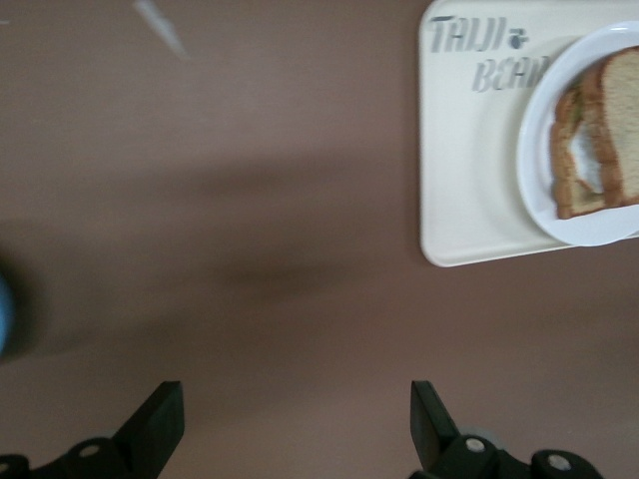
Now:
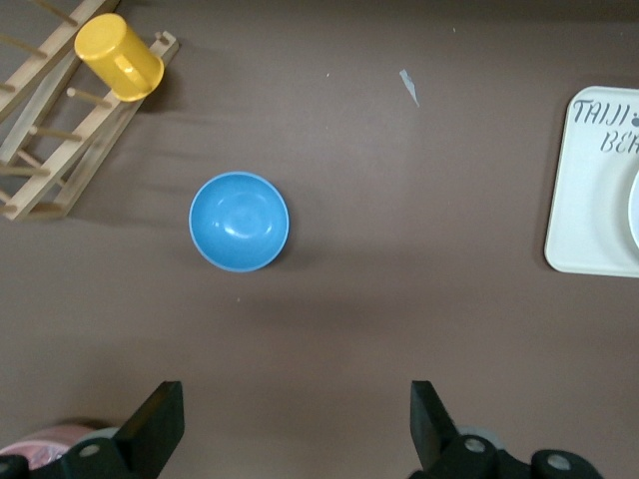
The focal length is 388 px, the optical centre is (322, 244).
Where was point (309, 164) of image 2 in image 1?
[25, 187]
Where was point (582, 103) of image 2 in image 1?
[439, 22]
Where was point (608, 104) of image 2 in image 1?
[475, 19]
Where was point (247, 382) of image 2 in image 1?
out of view
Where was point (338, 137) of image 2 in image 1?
[63, 133]
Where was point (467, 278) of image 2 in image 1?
[326, 302]
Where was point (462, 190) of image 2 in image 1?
[290, 181]
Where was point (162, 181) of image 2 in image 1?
out of view
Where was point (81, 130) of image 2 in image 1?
out of view
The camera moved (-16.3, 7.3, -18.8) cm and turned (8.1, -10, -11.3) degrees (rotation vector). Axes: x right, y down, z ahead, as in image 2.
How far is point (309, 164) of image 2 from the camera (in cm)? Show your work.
Same point in image 1: (25, 187)
Lens distortion: small
With the camera's turn undone = (25, 187) rotated by (-8.1, 10, 11.3) degrees = (134, 201)
Parallax in x = 134 - 309 = -175 px
Pixels from centre = 134 - 322 = -188 px
Depth = (focal length * move right - pixels from centre * move ahead) / parallax = (388 * (-16.3) - (-188) * (-18.8)) / (-175) = (-6324.4 - 3534.4) / (-175) = -9858.8 / (-175) = 56.3 cm
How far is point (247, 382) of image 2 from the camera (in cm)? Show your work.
Same point in image 1: out of view, so can't triangulate
Depth ~ 60.6 cm
